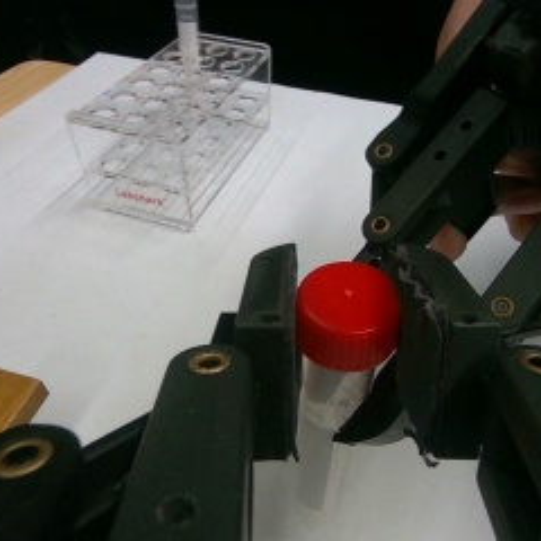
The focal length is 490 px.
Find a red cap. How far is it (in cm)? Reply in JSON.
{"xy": [348, 300], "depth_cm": 8.9}
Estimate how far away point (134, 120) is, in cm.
31.3
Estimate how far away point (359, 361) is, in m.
0.087
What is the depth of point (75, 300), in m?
0.293
